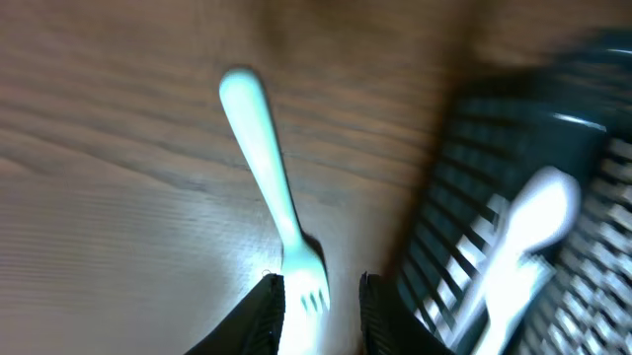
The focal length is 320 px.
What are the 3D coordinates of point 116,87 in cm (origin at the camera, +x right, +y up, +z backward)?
(-10.6, 4.8, -16.7)

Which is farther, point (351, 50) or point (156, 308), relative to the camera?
point (156, 308)

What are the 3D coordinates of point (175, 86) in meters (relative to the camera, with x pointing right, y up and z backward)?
(-0.076, 0.049, -0.170)

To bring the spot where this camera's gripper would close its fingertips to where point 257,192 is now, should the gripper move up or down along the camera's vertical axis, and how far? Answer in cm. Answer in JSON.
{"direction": "up", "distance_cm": 2.5}

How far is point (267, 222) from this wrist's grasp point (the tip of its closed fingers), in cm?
10.7

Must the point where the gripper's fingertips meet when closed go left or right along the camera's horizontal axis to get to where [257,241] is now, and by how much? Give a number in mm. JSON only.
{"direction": "left", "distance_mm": 37}

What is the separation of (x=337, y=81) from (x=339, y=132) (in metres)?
0.029

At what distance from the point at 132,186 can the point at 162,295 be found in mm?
73

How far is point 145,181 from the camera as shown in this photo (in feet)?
0.596

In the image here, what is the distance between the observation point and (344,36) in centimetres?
17.4

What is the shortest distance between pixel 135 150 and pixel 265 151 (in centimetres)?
7.1

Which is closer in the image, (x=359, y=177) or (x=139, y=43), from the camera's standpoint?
(x=139, y=43)

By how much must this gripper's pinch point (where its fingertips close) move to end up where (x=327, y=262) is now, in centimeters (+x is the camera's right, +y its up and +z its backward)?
(0.7, -2.2, -11.6)

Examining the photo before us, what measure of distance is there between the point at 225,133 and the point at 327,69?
0.220ft

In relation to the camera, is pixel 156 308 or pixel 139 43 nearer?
pixel 139 43

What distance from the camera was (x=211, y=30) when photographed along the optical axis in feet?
0.541

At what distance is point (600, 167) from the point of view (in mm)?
198

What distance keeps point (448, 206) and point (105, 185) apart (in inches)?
7.61

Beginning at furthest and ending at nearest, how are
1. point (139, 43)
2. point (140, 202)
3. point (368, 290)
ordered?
point (140, 202) > point (139, 43) > point (368, 290)

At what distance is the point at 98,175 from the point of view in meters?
0.177

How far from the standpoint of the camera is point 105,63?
0.163m

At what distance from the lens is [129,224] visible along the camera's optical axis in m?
0.187

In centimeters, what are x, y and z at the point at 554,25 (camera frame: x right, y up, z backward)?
(13.9, 9.0, -18.6)

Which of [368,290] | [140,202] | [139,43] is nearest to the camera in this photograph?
[368,290]

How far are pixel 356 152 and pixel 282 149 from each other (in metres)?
0.044

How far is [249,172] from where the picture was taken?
18.8 cm

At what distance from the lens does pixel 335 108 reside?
18.4cm
